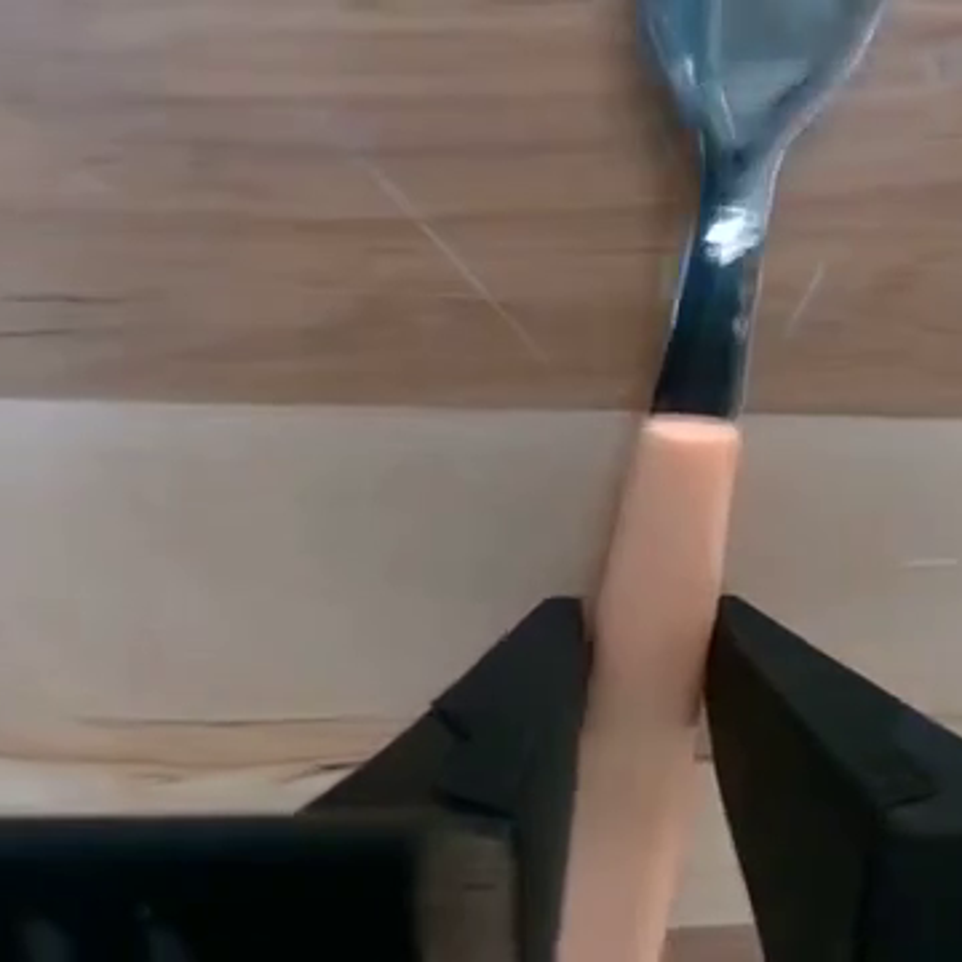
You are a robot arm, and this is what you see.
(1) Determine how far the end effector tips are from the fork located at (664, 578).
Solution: 0.013m.
